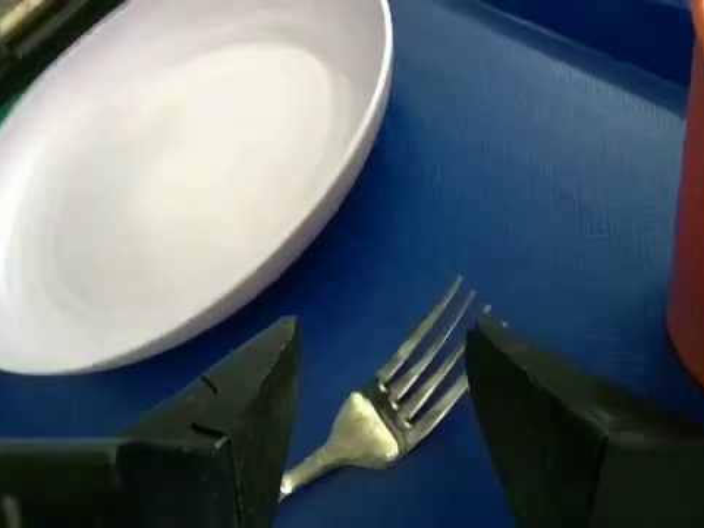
To approach the plate at [166, 170], should a gripper at the image's centre head right or left in the picture?
Answer: left
If this photo were mirrored side-to-side, on which side of centre would the blue tray at [515, 191] be: right or left?
Answer: left
Sorting detections by x ascending, would the blue tray at [515, 191] come before or after an object sitting exactly at the image centre?
Answer: after
